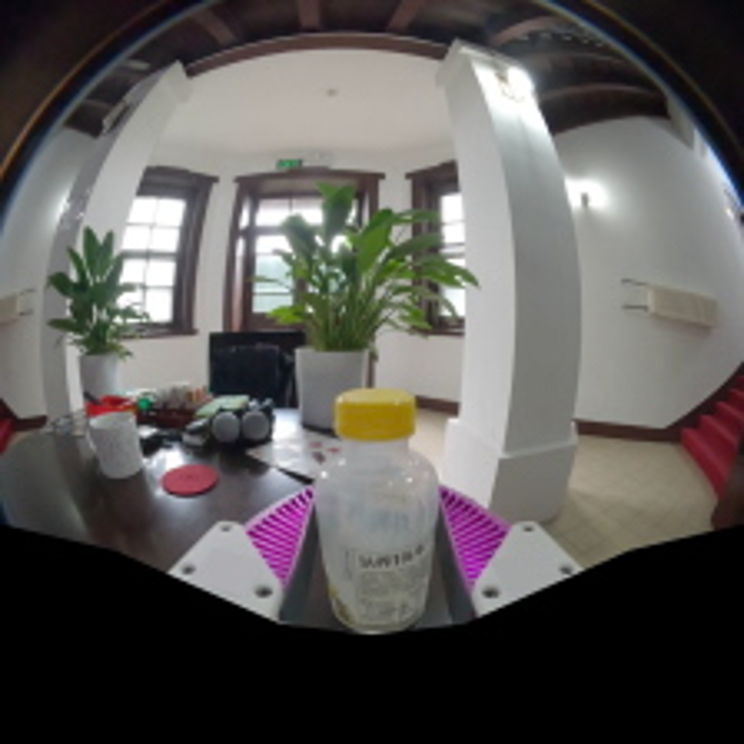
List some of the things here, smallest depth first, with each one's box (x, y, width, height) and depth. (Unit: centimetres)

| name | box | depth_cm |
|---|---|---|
| red round coaster | [163, 465, 53, 30] | 32.6 |
| paper sheet | [246, 428, 96, 50] | 46.7 |
| gray headphones | [209, 399, 67, 46] | 47.3 |
| black office chair | [209, 332, 97, 77] | 100.8 |

